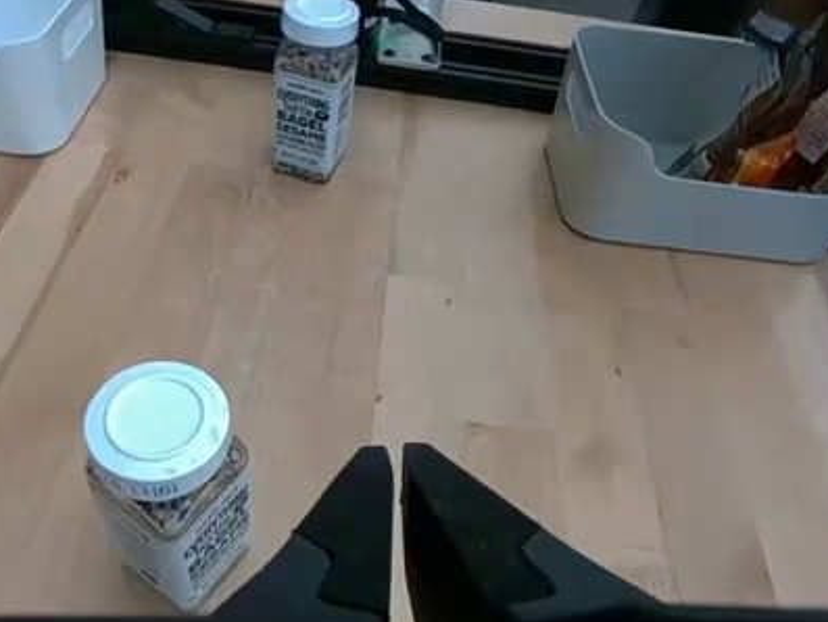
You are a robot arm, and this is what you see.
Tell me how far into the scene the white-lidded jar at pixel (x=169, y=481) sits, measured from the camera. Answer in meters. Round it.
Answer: About 0.20 m.
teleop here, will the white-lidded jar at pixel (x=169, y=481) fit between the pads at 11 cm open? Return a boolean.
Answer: True
